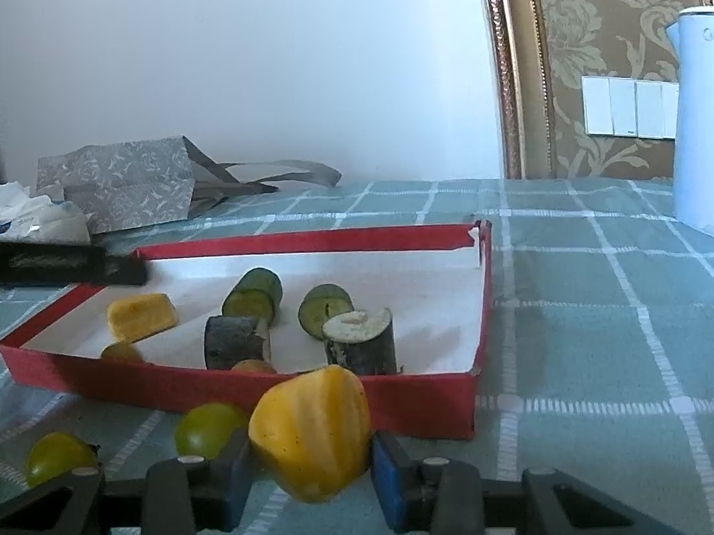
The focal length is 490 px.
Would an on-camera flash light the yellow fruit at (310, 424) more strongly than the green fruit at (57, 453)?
yes

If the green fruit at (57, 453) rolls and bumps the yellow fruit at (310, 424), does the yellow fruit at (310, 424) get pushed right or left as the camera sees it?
right

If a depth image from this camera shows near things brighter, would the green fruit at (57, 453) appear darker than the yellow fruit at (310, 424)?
yes

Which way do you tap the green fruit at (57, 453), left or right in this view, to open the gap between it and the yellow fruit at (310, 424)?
left

